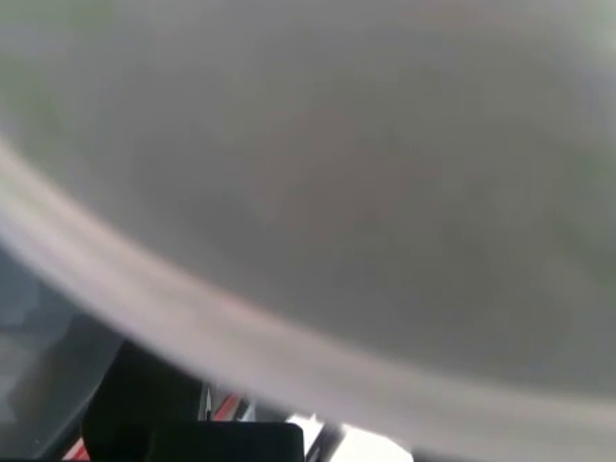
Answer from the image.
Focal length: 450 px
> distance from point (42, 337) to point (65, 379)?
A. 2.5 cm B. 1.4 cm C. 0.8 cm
A
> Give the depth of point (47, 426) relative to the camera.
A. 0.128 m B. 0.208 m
B
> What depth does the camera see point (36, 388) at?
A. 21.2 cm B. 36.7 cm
A
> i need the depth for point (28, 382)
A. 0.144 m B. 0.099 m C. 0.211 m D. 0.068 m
C
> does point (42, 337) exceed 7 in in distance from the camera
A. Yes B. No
A
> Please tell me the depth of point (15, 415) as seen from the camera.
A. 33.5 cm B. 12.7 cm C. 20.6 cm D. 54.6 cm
C
